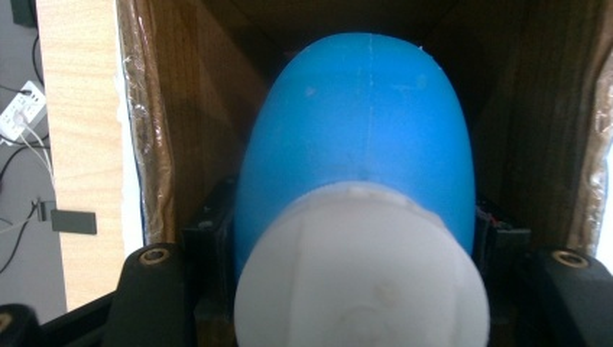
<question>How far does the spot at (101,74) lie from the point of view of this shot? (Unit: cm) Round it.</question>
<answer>Approximately 26 centimetres.</answer>
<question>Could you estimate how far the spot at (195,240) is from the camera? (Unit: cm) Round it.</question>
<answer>Approximately 7 centimetres.</answer>
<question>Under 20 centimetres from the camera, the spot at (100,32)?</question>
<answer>No.</answer>
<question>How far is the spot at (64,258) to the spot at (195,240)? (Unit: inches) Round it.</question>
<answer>Approximately 12 inches.</answer>
